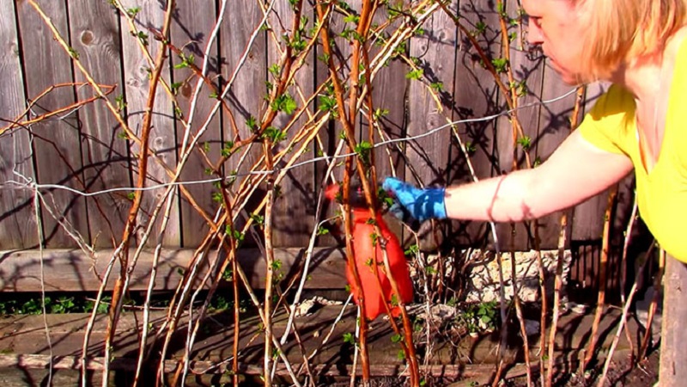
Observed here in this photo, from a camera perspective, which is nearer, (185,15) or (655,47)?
(655,47)

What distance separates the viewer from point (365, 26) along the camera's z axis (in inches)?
72.0

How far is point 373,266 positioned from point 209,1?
58.0 inches

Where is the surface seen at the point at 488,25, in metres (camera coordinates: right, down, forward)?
(0.64, -0.75, 3.05)

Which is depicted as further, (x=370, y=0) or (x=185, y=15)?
(x=185, y=15)

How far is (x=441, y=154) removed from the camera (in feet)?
10.6

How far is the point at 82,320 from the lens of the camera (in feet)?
10.8

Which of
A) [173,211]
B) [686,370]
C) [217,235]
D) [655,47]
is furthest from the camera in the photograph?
[173,211]

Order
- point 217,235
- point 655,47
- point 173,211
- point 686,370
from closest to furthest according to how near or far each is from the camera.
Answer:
1. point 655,47
2. point 686,370
3. point 217,235
4. point 173,211

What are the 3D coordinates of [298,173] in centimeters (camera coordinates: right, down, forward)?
(-21, -9, 322)

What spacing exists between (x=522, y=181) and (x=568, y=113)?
1288 millimetres

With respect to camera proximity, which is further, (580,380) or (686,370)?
(580,380)

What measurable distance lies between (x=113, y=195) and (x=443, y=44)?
1.67 metres

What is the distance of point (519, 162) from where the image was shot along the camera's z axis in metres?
3.24

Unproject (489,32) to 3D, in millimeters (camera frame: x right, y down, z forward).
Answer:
(647, -716, 3053)

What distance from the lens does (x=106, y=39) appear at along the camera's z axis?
3.00m

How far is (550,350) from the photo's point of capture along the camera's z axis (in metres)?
2.87

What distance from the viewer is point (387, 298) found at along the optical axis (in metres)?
2.30

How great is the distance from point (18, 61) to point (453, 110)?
1.95 meters

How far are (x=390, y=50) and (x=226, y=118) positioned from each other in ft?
3.74

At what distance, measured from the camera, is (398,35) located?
2.27 m

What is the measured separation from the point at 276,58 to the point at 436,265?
1262 mm

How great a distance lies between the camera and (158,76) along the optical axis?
6.66ft
